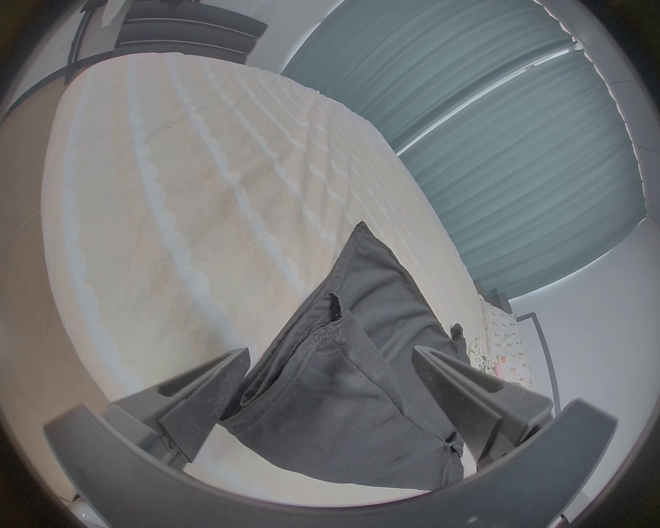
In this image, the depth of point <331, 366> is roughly 136 millimetres.
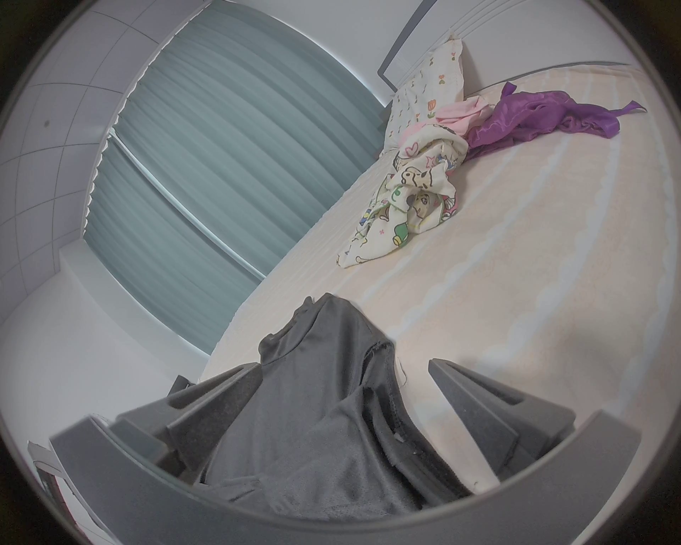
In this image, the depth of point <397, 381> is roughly 131 millimetres.
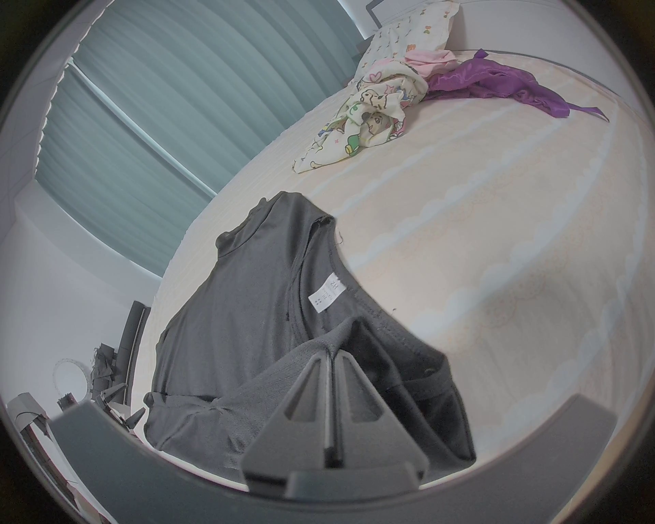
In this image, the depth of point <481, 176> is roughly 121 millimetres.
